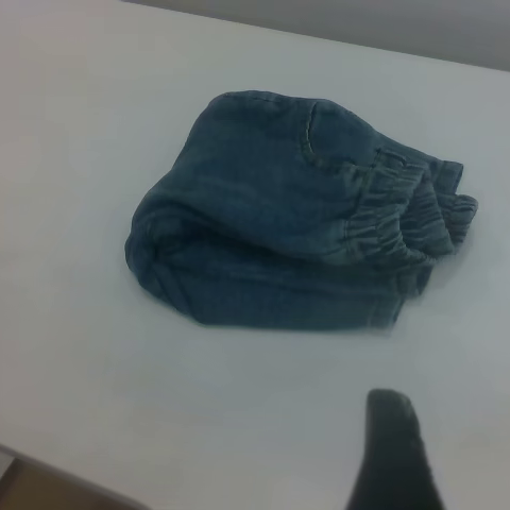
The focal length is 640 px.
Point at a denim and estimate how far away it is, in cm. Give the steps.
Location: (292, 218)
Opposite edges: (173, 166), (423, 288)
Size in the image = sqrt((423 - 173)^2 + (288 - 166)^2) = 278 px
True size ≈ 24.1 cm
Distance = focal length * true size / size in the image = 640 * 24.1 / 278 = 55.5 cm
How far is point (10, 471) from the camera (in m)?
0.456
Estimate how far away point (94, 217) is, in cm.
59.8
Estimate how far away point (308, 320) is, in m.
0.508
